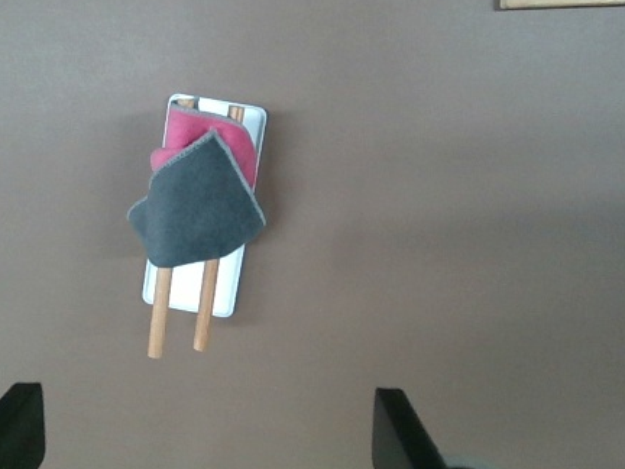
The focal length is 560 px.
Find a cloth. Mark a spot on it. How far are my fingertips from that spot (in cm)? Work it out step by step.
Where the fingertips would meet: at (209, 419), depth ≈ 16.4 cm
Cloth: at (200, 212), depth ≈ 49.5 cm
Forward = object depth - fingertip depth = 49.5 - 16.4 = 33.1 cm
Right of the fingertips ≈ -2.9 cm
Down from the fingertips ≈ -5.8 cm
Total distance = sqrt(forward^2 + right^2 + down^2) = sqrt(33.1^2 + (-2.9)^2 + (-5.8)^2) = 33.7 cm
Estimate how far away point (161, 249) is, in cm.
49.5
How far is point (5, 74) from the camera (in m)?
0.605
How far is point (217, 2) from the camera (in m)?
0.579
